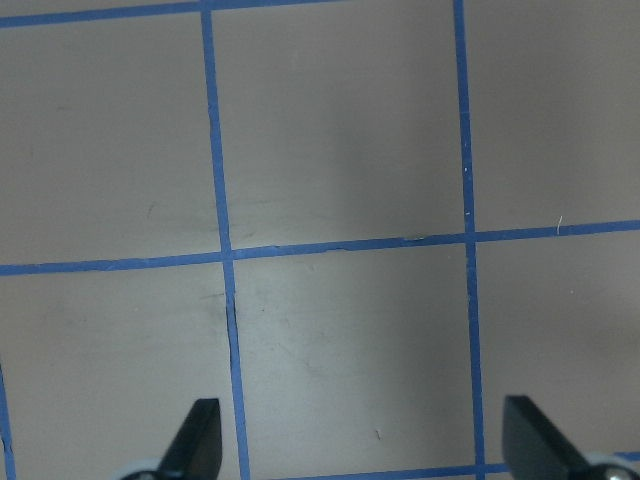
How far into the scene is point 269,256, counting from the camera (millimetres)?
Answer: roughly 457 millimetres
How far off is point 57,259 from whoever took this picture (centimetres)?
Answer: roughly 45.7 centimetres
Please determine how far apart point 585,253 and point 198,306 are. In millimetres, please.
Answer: roughly 388 millimetres
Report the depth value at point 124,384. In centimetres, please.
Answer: roughly 46.6 centimetres
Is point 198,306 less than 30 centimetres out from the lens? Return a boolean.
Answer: false
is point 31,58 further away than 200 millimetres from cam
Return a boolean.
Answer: true
